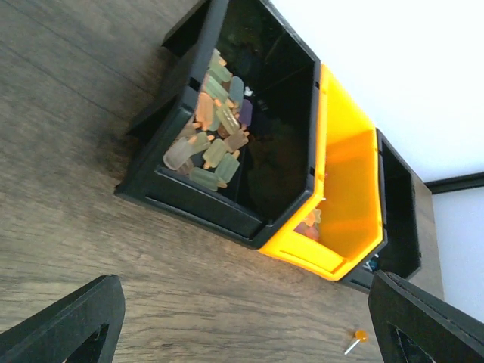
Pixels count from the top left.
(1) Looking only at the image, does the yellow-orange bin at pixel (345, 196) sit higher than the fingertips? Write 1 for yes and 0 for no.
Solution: 1
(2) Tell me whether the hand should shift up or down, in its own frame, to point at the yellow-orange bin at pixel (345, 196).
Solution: down
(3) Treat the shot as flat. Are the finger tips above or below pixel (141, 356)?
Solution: above
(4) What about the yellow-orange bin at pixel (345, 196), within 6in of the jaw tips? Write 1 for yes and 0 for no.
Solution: 0
